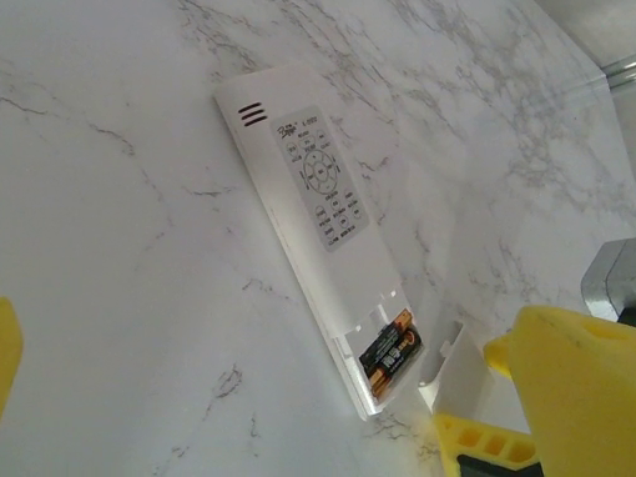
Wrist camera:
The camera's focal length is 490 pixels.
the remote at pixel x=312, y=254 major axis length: 0.152 m
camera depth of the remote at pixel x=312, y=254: 0.201 m
